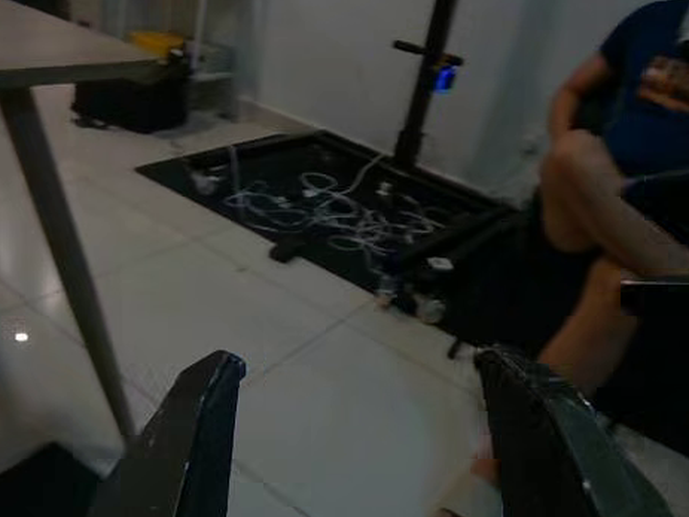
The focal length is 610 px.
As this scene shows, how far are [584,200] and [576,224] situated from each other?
0.074 m

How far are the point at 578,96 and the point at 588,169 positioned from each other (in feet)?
1.858

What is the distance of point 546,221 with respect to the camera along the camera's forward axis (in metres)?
1.160

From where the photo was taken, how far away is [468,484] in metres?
1.046

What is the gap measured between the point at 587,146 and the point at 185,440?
1039mm

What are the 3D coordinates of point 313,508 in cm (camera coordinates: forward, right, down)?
(99.2, -5.3, 42.3)

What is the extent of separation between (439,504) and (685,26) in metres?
1.032

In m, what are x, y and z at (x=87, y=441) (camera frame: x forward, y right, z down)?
(1.019, -0.454, 0.322)

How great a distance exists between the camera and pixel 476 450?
3.904ft

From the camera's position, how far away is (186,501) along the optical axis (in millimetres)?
70

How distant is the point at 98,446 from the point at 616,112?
4.045ft

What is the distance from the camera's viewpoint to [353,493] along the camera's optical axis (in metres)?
1.034

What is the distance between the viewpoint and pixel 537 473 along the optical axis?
0.278 ft

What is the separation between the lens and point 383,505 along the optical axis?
3.364 feet

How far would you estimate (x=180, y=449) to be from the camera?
0.250 ft

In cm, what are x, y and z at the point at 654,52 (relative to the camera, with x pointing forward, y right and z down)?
(128.6, 63.5, -42.1)

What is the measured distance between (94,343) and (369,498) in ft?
1.754

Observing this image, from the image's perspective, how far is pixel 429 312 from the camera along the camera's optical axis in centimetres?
152.3
